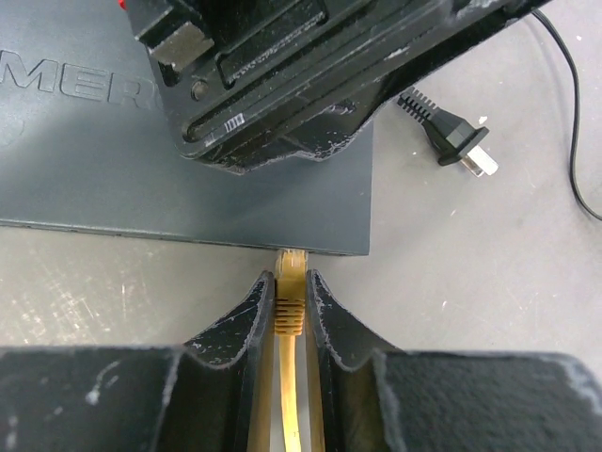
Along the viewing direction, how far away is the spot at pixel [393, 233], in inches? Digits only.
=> 7.1
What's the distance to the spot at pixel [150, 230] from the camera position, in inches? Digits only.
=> 5.0
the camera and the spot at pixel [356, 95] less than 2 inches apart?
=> Nope.
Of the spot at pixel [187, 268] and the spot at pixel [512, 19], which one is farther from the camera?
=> spot at pixel [187, 268]
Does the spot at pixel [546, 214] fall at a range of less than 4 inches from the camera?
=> Nope.
